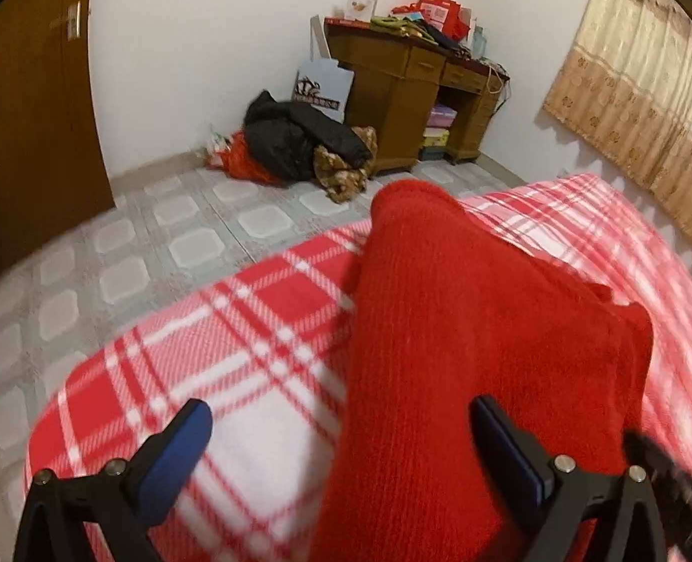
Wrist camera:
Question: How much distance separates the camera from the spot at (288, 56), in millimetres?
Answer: ~1333 millimetres

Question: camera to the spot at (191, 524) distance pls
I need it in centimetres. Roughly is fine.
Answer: ~7 centimetres

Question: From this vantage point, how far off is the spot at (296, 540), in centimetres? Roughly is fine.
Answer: ~8 centimetres

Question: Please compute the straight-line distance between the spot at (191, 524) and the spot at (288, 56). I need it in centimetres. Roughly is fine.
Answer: ~185 centimetres

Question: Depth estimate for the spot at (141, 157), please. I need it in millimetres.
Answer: ~1198 millimetres

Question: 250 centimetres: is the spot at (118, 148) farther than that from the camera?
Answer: no

